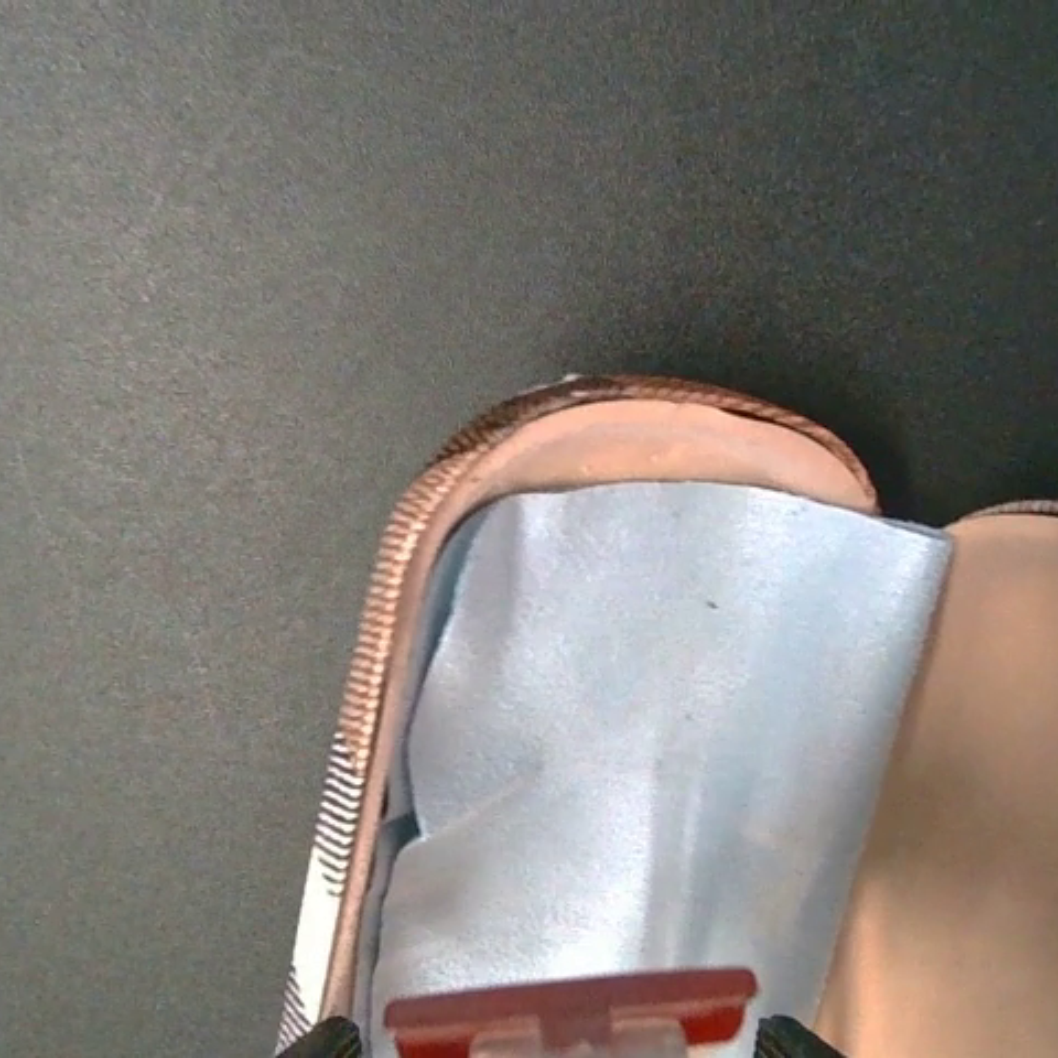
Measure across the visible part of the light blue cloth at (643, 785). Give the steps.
Real size ≈ 5.3 cm
Edge pixels: (407, 738), (865, 830)
Size in pixels = √((865 − 407)² + (830 − 738)²) = 467 px
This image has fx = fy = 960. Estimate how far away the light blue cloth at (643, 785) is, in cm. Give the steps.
Depth = focal length × real size ÷ size in pixels = 960 × 5.3 ÷ 467 = 10.9 cm
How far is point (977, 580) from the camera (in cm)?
10.2
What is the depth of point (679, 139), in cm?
11.3
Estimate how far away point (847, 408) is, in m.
0.122
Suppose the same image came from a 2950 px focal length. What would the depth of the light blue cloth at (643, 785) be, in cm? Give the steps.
Depth = focal length × real size ÷ size in pixels = 2950 × 5.3 ÷ 467 = 33.5 cm
